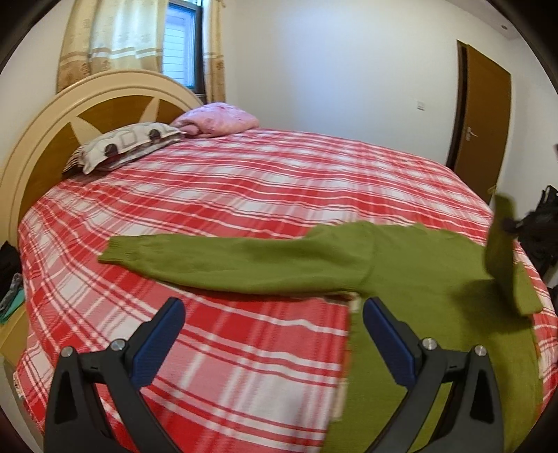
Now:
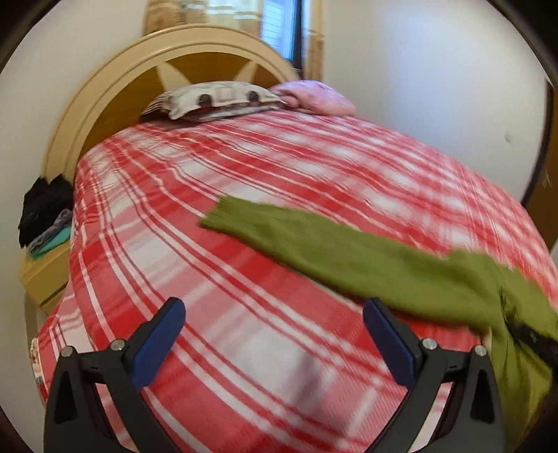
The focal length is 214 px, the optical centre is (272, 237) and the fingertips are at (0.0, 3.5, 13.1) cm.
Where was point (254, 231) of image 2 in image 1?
[126, 258]
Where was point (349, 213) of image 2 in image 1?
[210, 225]
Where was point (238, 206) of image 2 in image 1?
[121, 242]
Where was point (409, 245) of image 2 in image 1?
[262, 237]
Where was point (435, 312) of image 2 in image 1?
[275, 289]
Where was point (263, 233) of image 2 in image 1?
[134, 258]
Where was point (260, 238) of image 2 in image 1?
[131, 262]
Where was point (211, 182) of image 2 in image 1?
[110, 227]
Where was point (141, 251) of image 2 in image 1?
[65, 287]
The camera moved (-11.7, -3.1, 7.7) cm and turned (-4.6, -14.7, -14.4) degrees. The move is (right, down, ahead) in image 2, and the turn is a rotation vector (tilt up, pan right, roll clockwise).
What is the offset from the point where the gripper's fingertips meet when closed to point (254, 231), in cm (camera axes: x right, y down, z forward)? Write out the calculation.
Match in image 1: (126, 258)
Lens distortion: too large to triangulate
Depth ≈ 23.2 cm
Right of the camera = (x - centre x) · depth / focal length = (254 - 272) · 23.2 / 214 = -2.0 cm
Down from the camera = (y - centre y) · depth / focal length = (231 - 237) · 23.2 / 214 = -0.7 cm
Offset = (right, down, depth) - fingertips = (-2.0, -0.7, 23.2) - (0.0, 3.5, 13.1) = (-2.0, -4.2, 10.1) cm
If I closed now, would that point be between the fingertips? no
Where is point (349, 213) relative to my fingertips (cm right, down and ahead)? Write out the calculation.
Match in image 1: (210, 225)
Lens distortion: too large to triangulate
Depth ≈ 29.6 cm
Right of the camera ≈ 11.2 cm
Down from the camera ≈ -3.5 cm
Offset = (right, down, depth) - fingertips = (11.2, -3.5, 29.6) - (0.0, 3.5, 13.1) = (11.2, -7.0, 16.5) cm
If I closed now, would that point be between the fingertips? no
